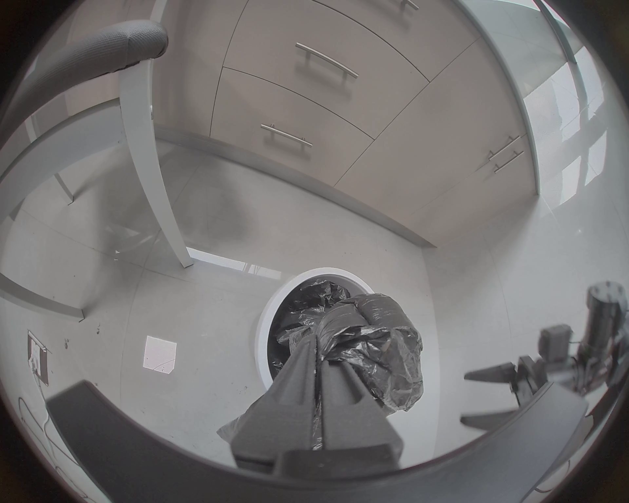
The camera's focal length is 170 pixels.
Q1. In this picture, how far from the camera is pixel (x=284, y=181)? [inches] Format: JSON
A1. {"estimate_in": 25.5}

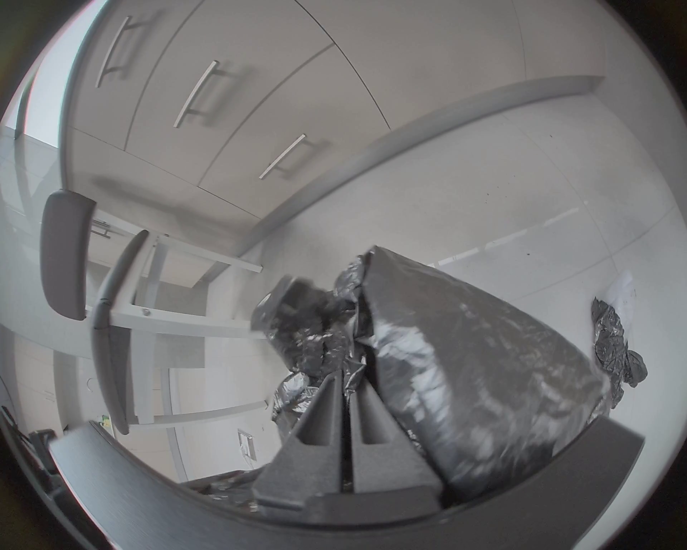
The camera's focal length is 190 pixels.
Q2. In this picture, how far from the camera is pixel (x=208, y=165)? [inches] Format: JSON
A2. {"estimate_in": 13.3}

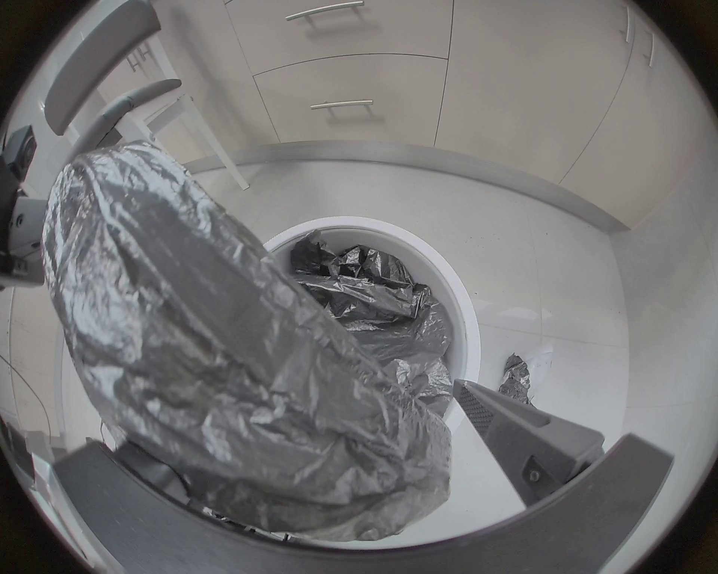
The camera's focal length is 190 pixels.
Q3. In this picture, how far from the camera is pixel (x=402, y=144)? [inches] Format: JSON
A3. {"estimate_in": 18.1}

